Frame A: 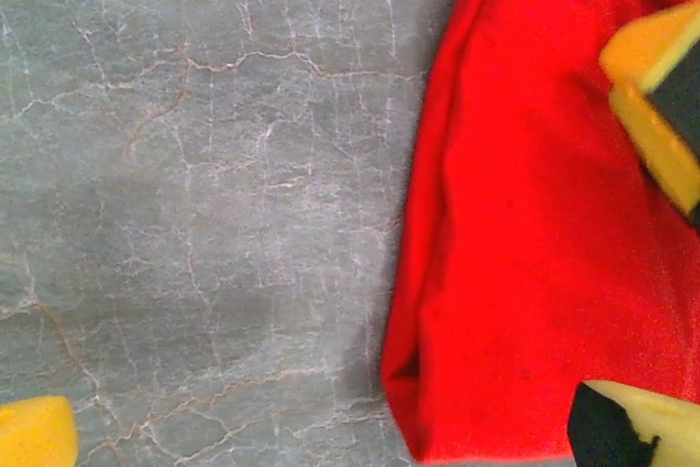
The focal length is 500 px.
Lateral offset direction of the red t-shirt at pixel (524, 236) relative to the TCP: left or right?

Right, I think.

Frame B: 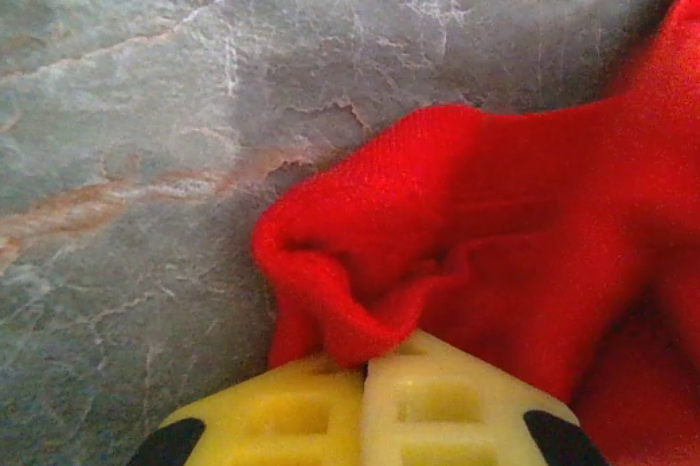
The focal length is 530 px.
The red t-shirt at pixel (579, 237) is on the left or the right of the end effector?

Right!

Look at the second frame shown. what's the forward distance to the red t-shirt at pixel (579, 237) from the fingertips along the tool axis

Approximately 1.0 centimetres.

